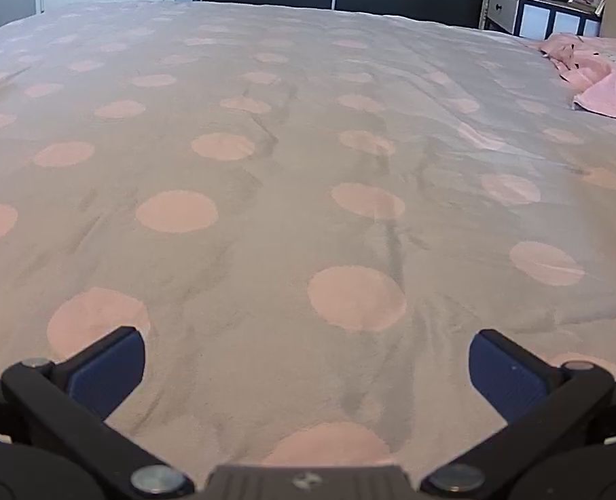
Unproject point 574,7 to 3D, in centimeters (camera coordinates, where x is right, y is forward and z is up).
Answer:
(99.0, 153.1, 87.5)

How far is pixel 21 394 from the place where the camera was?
0.245 feet

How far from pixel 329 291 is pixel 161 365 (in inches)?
5.27

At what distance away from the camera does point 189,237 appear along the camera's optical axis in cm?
40.8

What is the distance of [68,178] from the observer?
46.8cm

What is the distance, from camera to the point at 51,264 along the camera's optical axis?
0.357 m

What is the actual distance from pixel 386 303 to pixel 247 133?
1.062ft

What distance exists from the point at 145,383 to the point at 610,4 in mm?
1842

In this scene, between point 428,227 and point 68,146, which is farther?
point 68,146

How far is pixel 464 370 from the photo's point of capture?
311mm

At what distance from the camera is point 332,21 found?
1317mm

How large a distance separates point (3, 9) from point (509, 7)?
7.890 ft

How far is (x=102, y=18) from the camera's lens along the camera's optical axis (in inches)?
47.97

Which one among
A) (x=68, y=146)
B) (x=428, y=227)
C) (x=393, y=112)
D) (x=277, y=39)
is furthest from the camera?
(x=277, y=39)

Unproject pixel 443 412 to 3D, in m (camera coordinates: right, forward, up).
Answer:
(0.080, 0.283, -0.097)

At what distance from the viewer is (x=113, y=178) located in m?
0.475

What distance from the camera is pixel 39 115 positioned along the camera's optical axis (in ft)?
1.974

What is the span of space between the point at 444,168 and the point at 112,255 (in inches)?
14.60

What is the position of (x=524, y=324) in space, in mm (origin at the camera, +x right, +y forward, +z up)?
(159, 349, -57)

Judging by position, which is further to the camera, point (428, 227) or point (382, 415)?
point (428, 227)

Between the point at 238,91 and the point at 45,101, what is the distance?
0.959ft

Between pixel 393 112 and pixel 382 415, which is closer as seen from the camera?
pixel 382 415

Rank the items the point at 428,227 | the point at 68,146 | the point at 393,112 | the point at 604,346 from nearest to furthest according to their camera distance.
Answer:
the point at 604,346 → the point at 428,227 → the point at 68,146 → the point at 393,112
